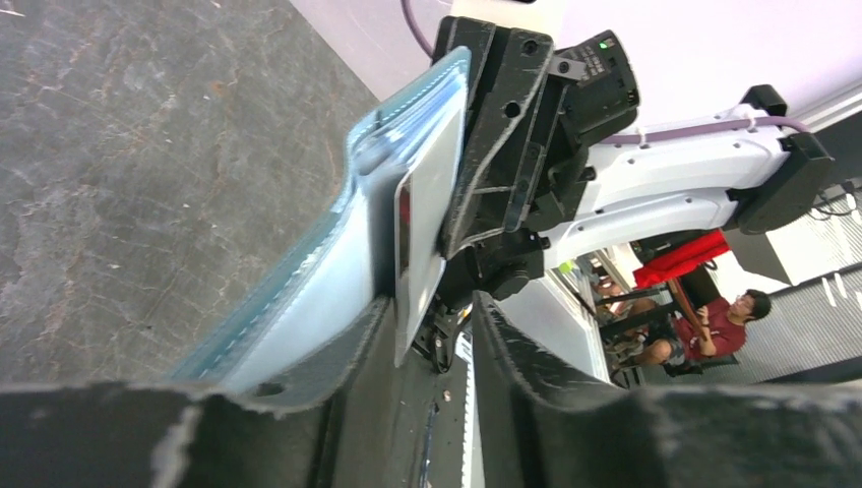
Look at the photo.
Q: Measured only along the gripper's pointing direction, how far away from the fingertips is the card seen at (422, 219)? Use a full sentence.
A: Moving straight along its axis, the tool tip reaches the level of the card seen at (422, 219) after 2.4 centimeters.
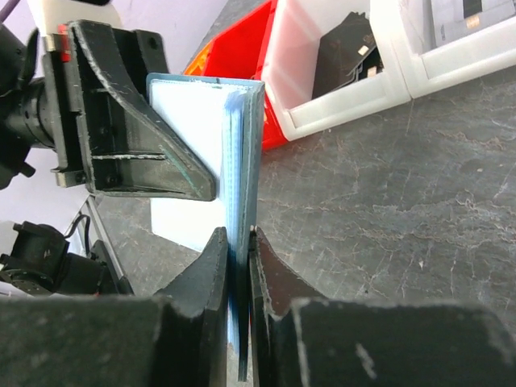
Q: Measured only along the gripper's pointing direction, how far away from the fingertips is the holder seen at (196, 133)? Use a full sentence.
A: Moving straight along its axis, the tool tip reaches the level of the holder seen at (196, 133) after 6.5 centimeters.
